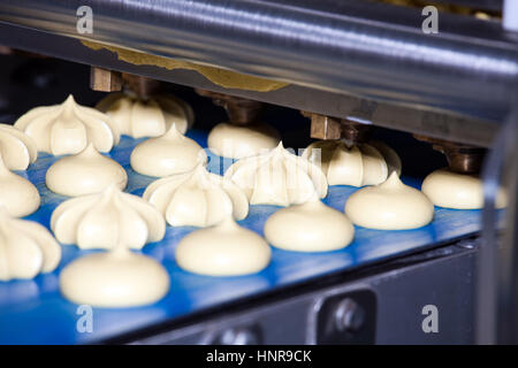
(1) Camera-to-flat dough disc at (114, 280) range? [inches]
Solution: 23.0
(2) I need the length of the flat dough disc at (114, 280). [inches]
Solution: 2.0
